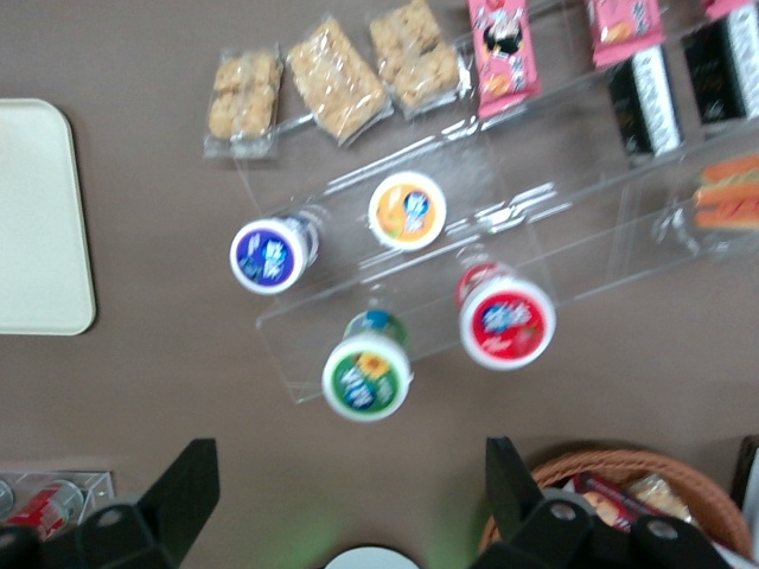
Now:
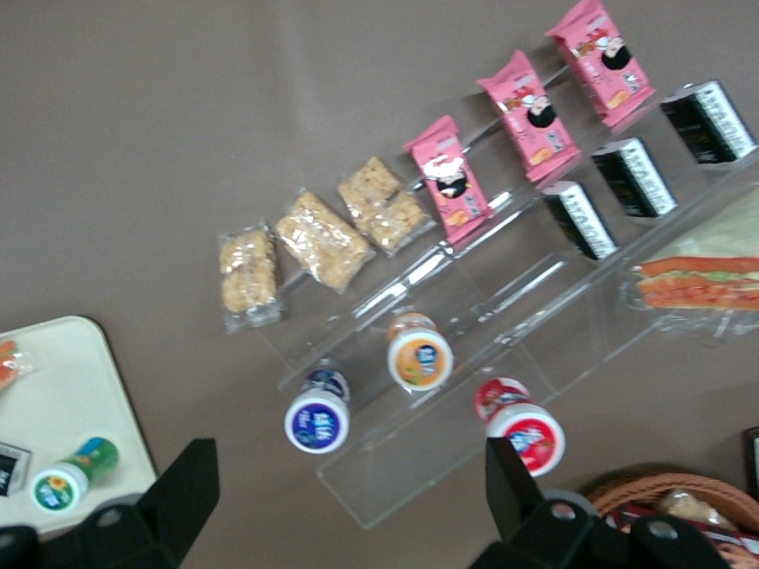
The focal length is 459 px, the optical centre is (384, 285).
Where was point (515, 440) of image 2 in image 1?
[494, 314]
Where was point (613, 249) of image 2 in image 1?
[676, 144]
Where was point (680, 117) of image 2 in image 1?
out of view
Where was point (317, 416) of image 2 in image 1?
[270, 245]
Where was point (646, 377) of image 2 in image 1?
[656, 345]
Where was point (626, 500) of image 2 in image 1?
[594, 469]
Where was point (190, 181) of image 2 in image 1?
out of view
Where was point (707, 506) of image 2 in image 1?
[680, 501]
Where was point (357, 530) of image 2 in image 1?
[293, 425]
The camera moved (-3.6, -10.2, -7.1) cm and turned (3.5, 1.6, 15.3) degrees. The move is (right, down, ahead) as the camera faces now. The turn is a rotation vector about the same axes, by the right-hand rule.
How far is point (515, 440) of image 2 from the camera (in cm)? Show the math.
Same point in image 1: (494, 314)
Lens distortion: small
Without the rotation = (494, 314) rotated by (-3.5, -1.6, -15.3) degrees = (489, 313)
Parallax in y = 313 − 440 = -127 px
Pixels from centre = 313 − 285 = 28 px
Depth = (focal length × move down − pixels from centre × move ahead) / parallax = (459 × (-10.2) − 28 × (-7.1)) / (-127) = (-4681.8 − (-198.8)) / (-127) = -4483 / (-127) = 35.3 cm
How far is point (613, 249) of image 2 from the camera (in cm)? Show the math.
Same point in image 1: (676, 144)
Lens distortion: small
Without the rotation = (676, 144) rotated by (-3.5, -1.6, -15.3) degrees = (611, 109)
Parallax in y = 109 − 249 = -140 px
Pixels from centre = 109 − 285 = -176 px
Depth = (focal length × move down − pixels from centre × move ahead) / parallax = (459 × (-10.2) − (-176) × (-7.1)) / (-140) = (-4681.8 − 1249.6) / (-140) = -5931.4 / (-140) = 42.4 cm
